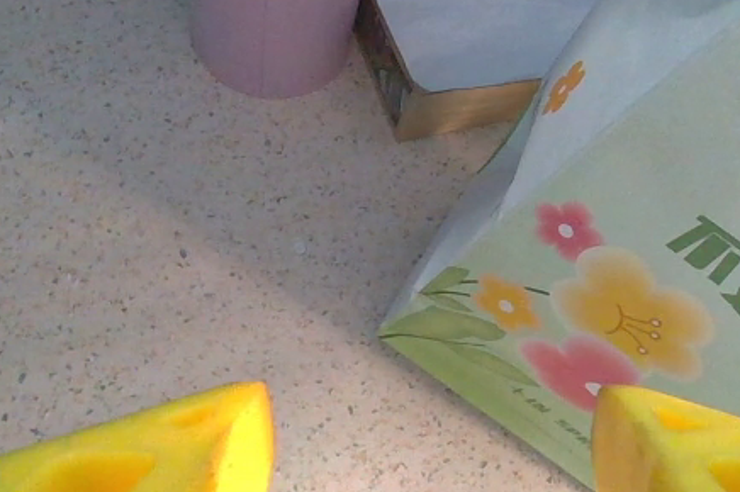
Which vertical edge of the picture, right or left, is nearest to the paper bag located at (x=718, y=212)?
=> right
If you had to point to where the paper bag located at (x=718, y=212) isn't, would you point right or left of centre?
=> left
